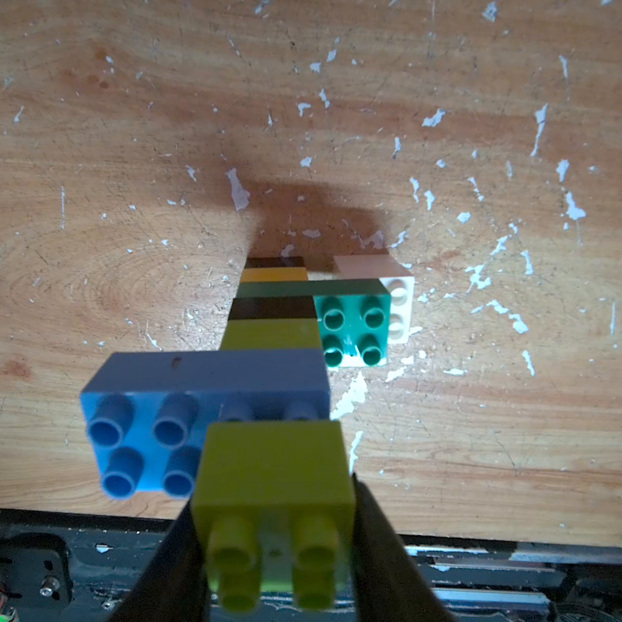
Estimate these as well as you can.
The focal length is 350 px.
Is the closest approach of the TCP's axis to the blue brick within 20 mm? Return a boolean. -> false
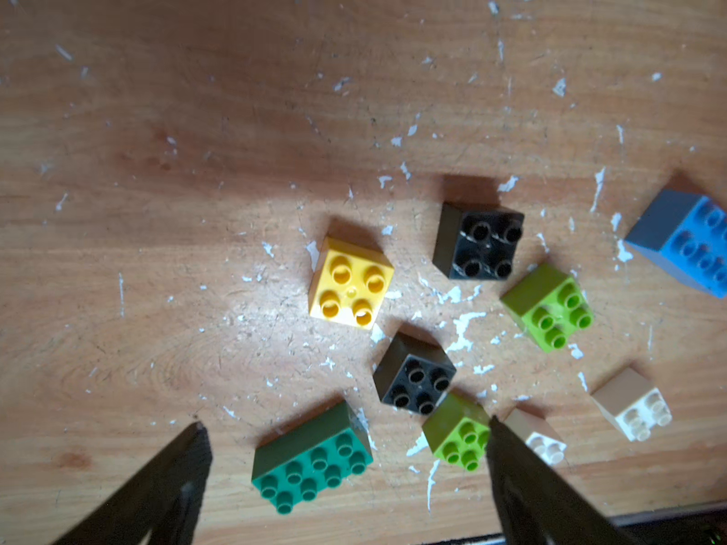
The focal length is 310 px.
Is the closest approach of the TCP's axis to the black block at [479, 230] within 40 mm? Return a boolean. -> false
